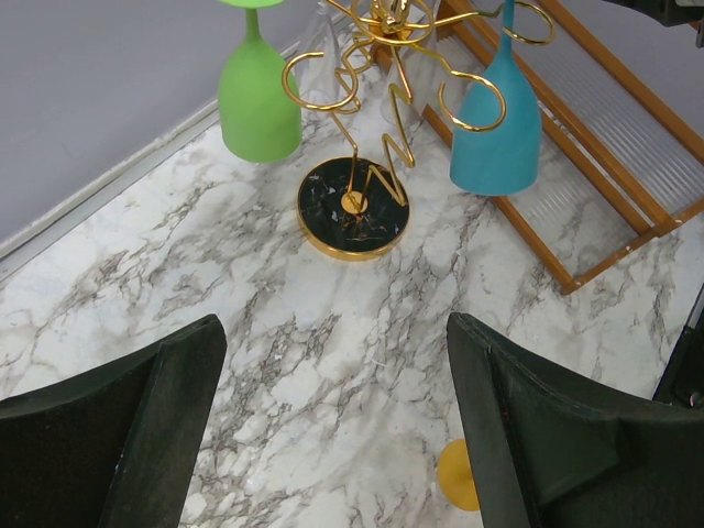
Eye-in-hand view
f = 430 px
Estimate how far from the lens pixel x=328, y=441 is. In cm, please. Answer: ~47.9 centimeters.
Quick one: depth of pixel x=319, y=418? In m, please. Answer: ~0.488 meters.
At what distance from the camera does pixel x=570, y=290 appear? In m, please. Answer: ~0.580 meters.
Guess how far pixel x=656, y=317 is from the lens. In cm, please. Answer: ~59.9 centimeters.
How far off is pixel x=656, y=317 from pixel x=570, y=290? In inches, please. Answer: ~5.4 inches.
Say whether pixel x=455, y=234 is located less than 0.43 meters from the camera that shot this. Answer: No.
